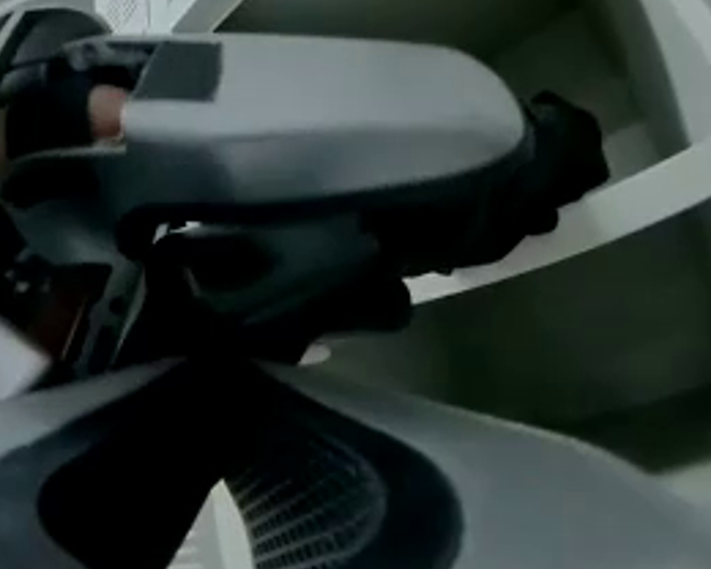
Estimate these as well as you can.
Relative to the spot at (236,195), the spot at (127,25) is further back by 208mm.
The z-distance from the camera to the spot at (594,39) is 430mm.
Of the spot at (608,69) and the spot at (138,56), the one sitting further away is the spot at (608,69).
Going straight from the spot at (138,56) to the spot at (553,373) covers 535mm.
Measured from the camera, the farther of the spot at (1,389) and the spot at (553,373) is the spot at (553,373).
